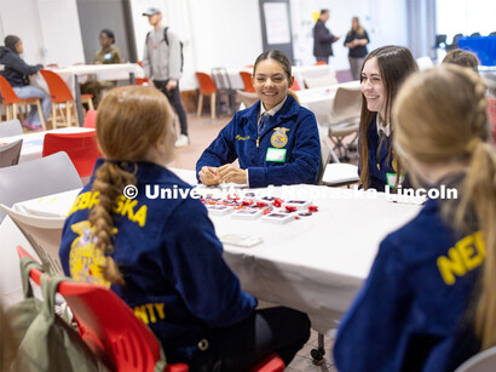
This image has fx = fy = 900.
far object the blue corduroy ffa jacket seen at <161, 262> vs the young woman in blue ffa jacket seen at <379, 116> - The young woman in blue ffa jacket.
